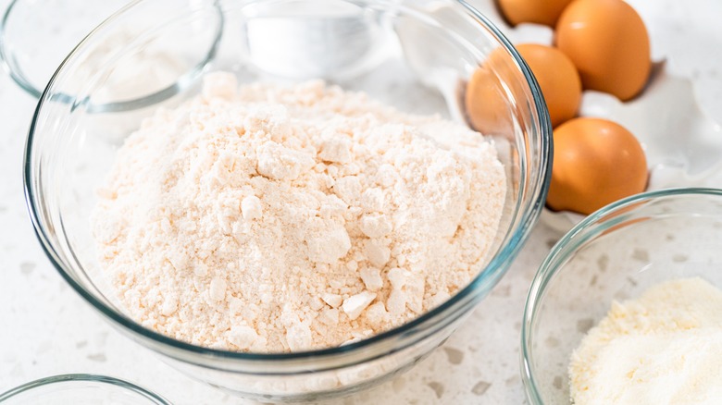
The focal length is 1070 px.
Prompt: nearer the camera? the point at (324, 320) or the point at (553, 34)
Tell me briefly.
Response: The point at (324, 320).

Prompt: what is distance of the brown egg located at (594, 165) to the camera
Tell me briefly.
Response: Somewhere near 18.7 inches.

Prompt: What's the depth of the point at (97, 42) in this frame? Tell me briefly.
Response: Maybe 18.7 inches.

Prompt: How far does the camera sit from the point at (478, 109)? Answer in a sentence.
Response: It's about 19.3 inches away.

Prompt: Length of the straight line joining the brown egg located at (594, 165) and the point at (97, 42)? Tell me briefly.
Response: Best guess: 9.0 inches.

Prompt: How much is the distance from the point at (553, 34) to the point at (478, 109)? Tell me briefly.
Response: Straight line: 2.9 inches.

